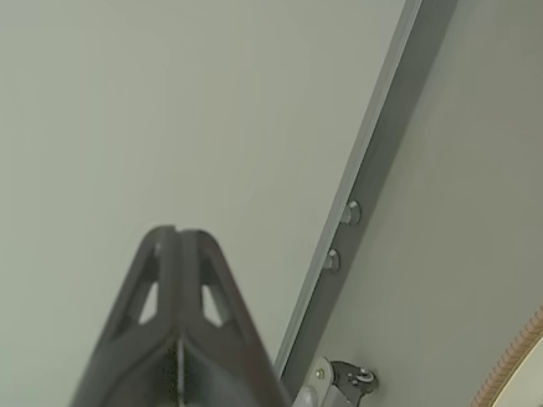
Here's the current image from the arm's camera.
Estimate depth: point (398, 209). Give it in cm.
86 cm.
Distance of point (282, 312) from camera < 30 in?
nope
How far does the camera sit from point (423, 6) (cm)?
I'd say 77 cm.
